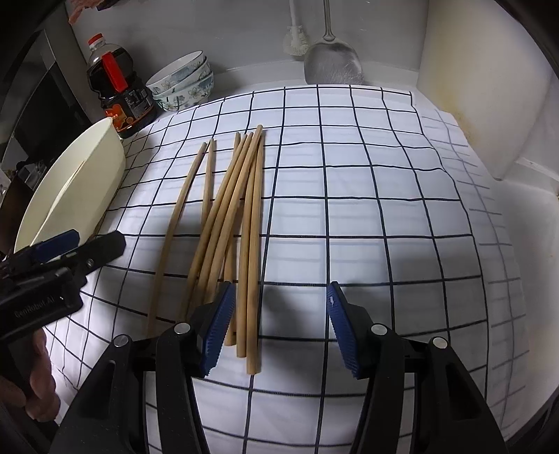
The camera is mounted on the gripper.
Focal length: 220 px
Say how far the checked cloth located at column 367, row 217 is from the surface at column 362, row 215.
0.004 m
How far into the scene is the checked cloth located at column 367, row 217, counting from the camera?
0.169 m
Distance of the surface at column 362, row 215 from the lens?
0.170 m
